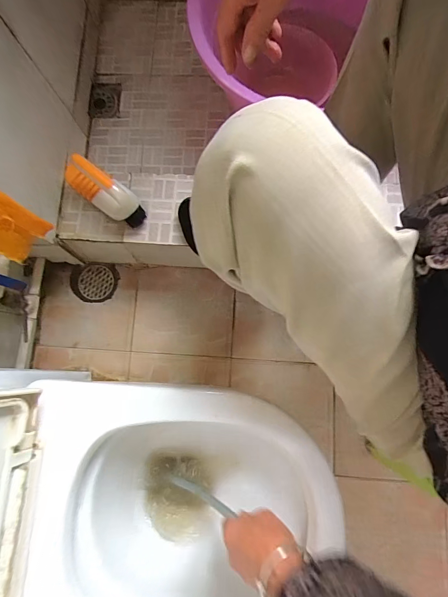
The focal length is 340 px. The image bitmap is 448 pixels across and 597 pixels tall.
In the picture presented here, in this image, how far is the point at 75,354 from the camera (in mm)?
803

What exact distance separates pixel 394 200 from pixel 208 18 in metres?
0.515

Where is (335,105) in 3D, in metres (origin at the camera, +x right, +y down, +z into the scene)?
(0.160, -0.277, 0.483)

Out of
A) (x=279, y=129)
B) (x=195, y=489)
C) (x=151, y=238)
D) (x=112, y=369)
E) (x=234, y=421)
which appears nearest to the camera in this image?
(x=279, y=129)

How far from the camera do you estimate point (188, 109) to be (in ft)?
2.612

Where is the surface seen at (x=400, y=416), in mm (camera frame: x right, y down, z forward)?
(174, 116, 331)

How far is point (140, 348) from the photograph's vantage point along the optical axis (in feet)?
2.675

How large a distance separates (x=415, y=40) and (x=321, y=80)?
463 millimetres

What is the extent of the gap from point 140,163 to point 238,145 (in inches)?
24.41

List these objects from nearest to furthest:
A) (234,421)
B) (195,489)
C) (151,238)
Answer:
(234,421) < (195,489) < (151,238)

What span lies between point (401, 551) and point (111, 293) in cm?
87.2

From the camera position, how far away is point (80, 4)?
73.0cm

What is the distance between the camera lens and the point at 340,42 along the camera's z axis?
2.684ft

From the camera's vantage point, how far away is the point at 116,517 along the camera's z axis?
21.42 inches

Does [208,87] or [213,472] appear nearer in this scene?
[213,472]

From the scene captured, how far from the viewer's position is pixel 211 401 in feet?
1.491

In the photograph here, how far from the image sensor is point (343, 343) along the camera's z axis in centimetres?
28.7

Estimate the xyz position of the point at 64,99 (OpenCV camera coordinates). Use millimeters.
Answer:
(-330, -412, 698)

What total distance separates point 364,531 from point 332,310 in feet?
2.328

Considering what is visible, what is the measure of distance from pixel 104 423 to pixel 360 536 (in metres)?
0.638

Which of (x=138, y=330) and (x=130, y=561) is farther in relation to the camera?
(x=138, y=330)

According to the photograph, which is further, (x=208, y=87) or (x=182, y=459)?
(x=208, y=87)

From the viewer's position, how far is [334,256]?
24.5 centimetres
